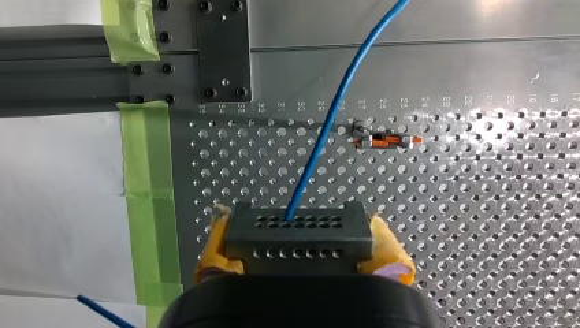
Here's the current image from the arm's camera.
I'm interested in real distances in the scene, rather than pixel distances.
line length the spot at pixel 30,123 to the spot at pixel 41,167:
5 cm.
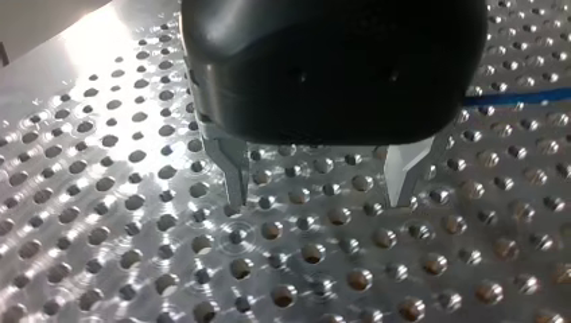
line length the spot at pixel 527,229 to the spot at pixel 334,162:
8 cm.
